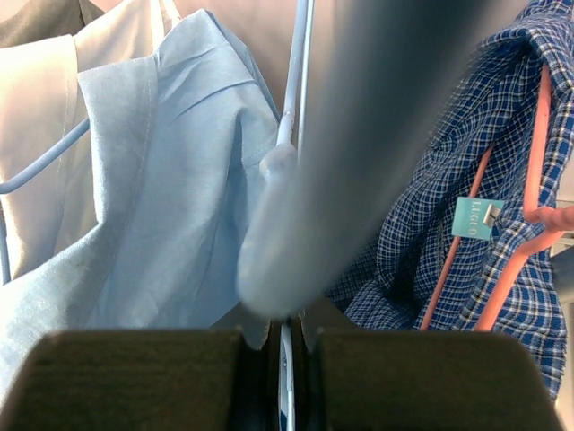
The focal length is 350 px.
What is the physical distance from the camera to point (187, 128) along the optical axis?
8.34 inches

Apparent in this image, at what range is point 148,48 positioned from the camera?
9.44 inches

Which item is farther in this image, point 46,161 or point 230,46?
point 230,46

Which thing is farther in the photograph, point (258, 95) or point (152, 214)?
point (258, 95)

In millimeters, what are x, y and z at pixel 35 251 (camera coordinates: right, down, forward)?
(-125, 16, 170)

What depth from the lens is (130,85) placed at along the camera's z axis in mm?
179

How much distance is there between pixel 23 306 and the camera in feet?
0.403

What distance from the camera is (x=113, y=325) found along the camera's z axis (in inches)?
6.43

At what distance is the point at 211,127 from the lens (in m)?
0.219

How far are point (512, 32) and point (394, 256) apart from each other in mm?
179

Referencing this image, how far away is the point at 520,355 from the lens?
3.3cm

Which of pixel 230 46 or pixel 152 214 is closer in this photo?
pixel 152 214

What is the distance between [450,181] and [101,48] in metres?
0.233

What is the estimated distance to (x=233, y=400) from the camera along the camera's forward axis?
0.036 metres

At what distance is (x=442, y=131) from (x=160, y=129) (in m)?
0.171

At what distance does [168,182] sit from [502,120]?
0.182 meters

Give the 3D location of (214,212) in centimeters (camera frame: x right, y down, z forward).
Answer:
(-4.6, -0.4, 21.3)
